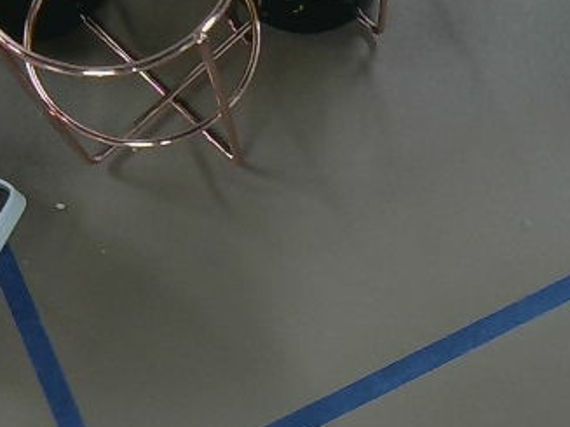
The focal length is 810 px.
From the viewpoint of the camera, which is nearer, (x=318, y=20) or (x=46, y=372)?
(x=46, y=372)

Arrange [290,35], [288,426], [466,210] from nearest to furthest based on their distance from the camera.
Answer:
[288,426] < [466,210] < [290,35]

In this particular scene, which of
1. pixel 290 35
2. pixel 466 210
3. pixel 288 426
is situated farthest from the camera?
pixel 290 35

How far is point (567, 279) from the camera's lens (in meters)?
0.336

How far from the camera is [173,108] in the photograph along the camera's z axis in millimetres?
362

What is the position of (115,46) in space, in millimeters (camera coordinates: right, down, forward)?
(-74, -73, 369)

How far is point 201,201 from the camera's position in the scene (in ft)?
1.150

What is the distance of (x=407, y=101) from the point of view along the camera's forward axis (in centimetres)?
36.1

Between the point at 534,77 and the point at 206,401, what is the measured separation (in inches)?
7.95

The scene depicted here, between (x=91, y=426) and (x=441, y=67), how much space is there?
215mm

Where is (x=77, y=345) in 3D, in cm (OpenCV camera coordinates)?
(-8.4, 5.4, 33.5)

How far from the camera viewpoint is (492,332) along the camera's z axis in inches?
13.02

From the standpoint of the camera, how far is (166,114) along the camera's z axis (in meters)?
0.362

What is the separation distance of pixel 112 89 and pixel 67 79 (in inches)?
0.81

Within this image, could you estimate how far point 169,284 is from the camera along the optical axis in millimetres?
341

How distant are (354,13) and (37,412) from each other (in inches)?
8.49

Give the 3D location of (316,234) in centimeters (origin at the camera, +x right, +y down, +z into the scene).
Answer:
(1.3, 0.9, 34.5)

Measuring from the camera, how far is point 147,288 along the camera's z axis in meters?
0.341

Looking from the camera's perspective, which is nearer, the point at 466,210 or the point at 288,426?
the point at 288,426

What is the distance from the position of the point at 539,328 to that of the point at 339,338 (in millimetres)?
84

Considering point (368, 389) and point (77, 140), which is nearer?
point (368, 389)

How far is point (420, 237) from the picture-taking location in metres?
0.343

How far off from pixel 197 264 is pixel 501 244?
129 mm
